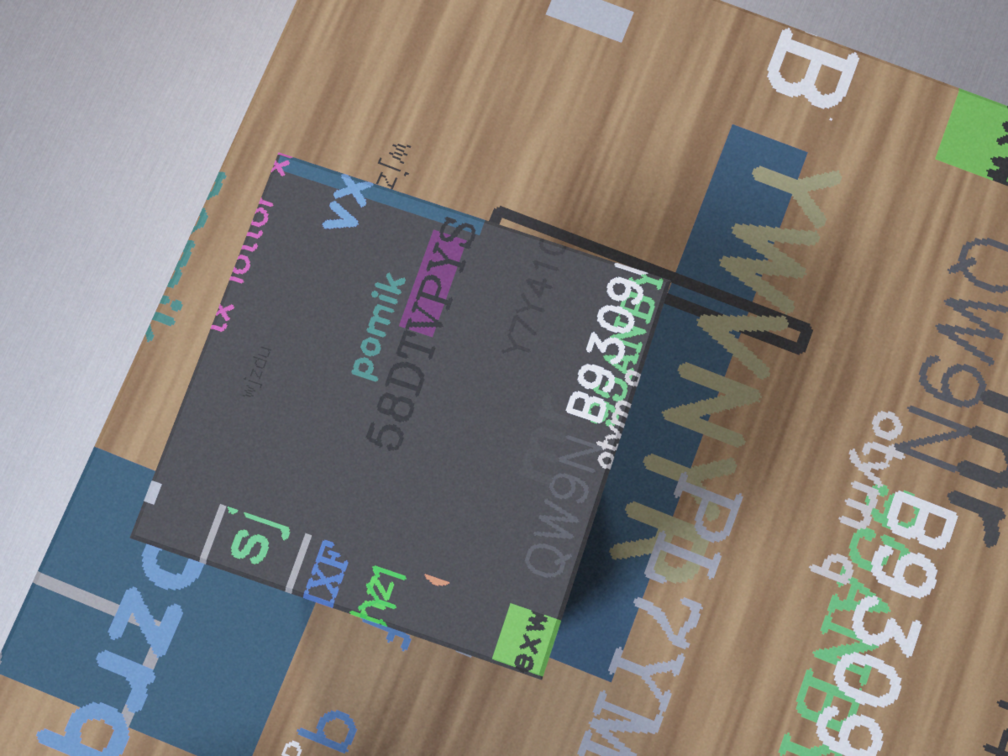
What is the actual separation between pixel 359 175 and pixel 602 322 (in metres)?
0.22

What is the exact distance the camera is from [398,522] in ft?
0.71

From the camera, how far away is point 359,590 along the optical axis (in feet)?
0.71

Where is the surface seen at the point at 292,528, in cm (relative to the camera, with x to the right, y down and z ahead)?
(-3.5, 2.5, 21.7)

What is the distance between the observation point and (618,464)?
16.30 inches

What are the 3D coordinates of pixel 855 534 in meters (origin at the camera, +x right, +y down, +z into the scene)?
(0.109, 0.049, 0.411)

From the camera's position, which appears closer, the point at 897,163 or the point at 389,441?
the point at 389,441

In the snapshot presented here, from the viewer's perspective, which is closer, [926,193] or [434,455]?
[434,455]

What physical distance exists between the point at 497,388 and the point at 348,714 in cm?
20.9

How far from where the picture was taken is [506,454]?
0.22 meters

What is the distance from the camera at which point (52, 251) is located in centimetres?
127.7

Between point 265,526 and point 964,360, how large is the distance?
277 mm

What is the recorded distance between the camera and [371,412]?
22.1cm

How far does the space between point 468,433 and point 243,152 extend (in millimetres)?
240

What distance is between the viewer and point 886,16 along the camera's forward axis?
4.352ft

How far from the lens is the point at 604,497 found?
0.41 metres
